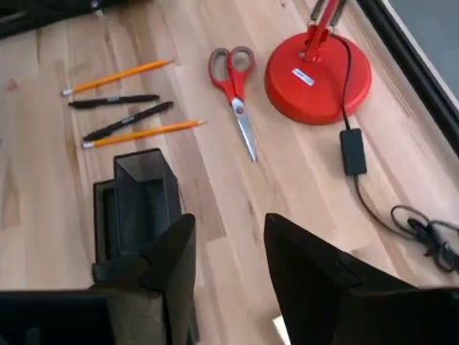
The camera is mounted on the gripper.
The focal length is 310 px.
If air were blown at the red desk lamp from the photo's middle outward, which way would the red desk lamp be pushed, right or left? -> right
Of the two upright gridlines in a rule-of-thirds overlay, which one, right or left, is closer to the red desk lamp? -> right
